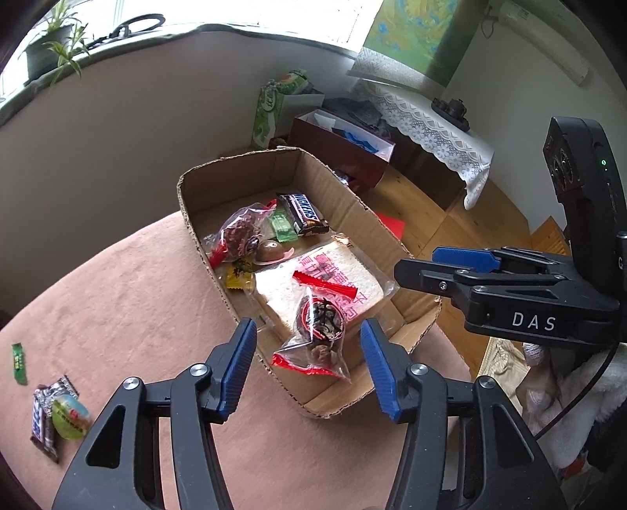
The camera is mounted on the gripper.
distance from camera to pixel (x=476, y=266) (m)?
0.15 m
By how much does the camera's distance to pixel (x=130, y=136) exceed its distance to pixel (x=370, y=220) (m)?
0.18 m
Tell me the distance from the viewpoint to pixel (x=336, y=436). [m]
0.17 m
Compare the depth of pixel (x=314, y=246) and pixel (x=243, y=297); which is closer to the camera?
pixel (x=243, y=297)
I'd like the distance from the camera to pixel (x=251, y=175). [m]
0.28 m
